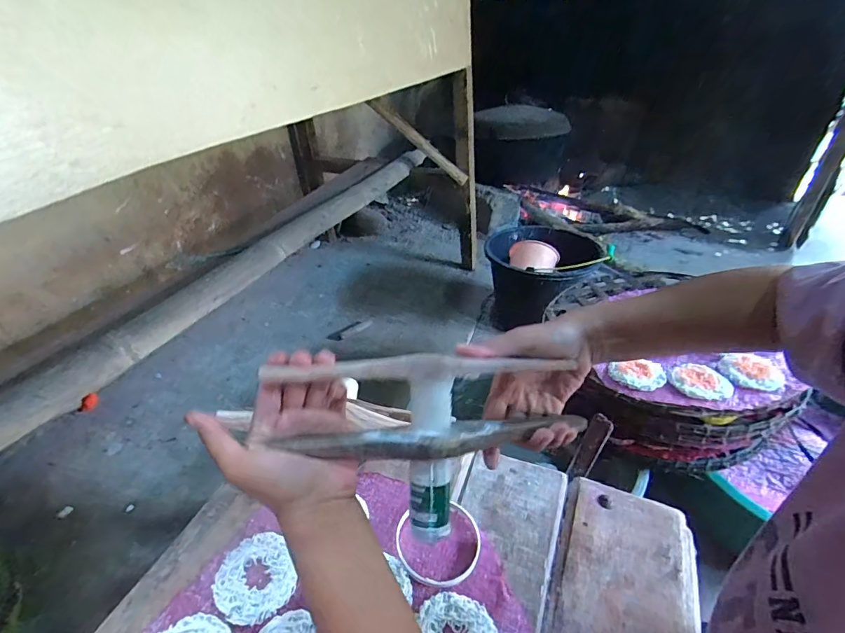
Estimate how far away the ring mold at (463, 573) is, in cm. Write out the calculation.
Edge pixels: (450, 501), (450, 588)
Physical size ≈ 9.3 cm
Apparent size = 588 - 501 = 87 px
Focal length ≈ 430 px
Distance from the camera = focal length · physical size / apparent size = 430 · 9.3 / 87 = 46.0 cm
